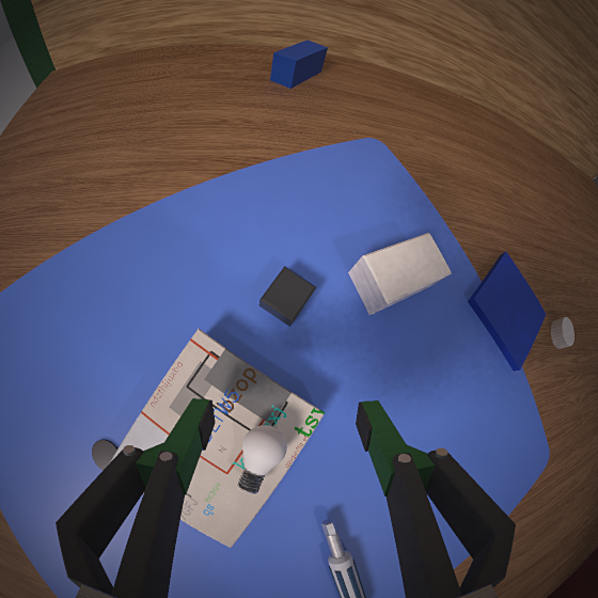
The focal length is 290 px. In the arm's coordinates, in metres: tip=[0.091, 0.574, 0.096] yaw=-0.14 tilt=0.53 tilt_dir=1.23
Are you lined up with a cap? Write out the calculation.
Cap: at (562, 333)
Spot straight below the gripper: (279, 409)
Offset right in the picture ≈ 0.307 m
Offset up in the picture ≈ 0.044 m
Picture right, in the arm's axes = (cos(yaw), sin(yaw)) = (cos(-0.14), sin(-0.14)) = (0.990, -0.140)
Picture up, in the arm's axes = (-sin(yaw), cos(yaw)) = (0.140, 0.990)
Move = offset right × picture right + offset up × picture up = 0.307 × (0.990, -0.140) + 0.044 × (0.140, 0.990) = (0.310, 0.001) m
Goal = tip + move = (0.091, 0.574) + (0.310, 0.001) = (0.401, 0.575) m
Distance to move = √(0.310² + 0.001²) = 0.310 m
Lined up (within 0.02 m)? 0.310 ≥ 0.02, so no
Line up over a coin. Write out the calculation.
Coin: at (103, 453)
Spot straight below the gripper: (279, 409)
Offset right in the picture ≈ -0.117 m
Offset up in the picture ≈ -0.044 m
Picture right, in the arm's axes = (cos(yaw), sin(yaw)) = (cos(-0.14), sin(-0.14)) = (0.990, -0.140)
Picture up, in the arm's axes = (-sin(yaw), cos(yaw)) = (0.140, 0.990)
Move = offset right × picture right + offset up × picture up = -0.117 × (0.990, -0.140) + (-0.044) × (0.140, 0.990) = (-0.122, -0.027) m
Goal = tip + move = (0.091, 0.574) + (-0.122, -0.027) = (-0.031, 0.547) m
Distance to move = √((-0.122)² + (-0.027)²) = 0.125 m
Already lined up (within 0.02 m)? 0.125 ≥ 0.02, so no
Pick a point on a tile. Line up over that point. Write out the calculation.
Tile: at (508, 310)
Spot straight below the gripper: (279, 409)
Offset right in the picture ≈ 0.212 m
Offset up in the picture ≈ 0.070 m
Picture right, in the arm's axes = (cos(yaw), sin(yaw)) = (cos(-0.14), sin(-0.14)) = (0.990, -0.140)
Picture up, in the arm's axes = (-sin(yaw), cos(yaw)) = (0.140, 0.990)
Move = offset right × picture right + offset up × picture up = 0.212 × (0.990, -0.140) + 0.070 × (0.140, 0.990) = (0.220, 0.040) m
Goal = tip + move = (0.091, 0.574) + (0.220, 0.040) = (0.311, 0.614) m
Distance to move = √(0.220² + 0.040²) = 0.224 m
Already lined up (within 0.02 m)? 0.224 ≥ 0.02, so no
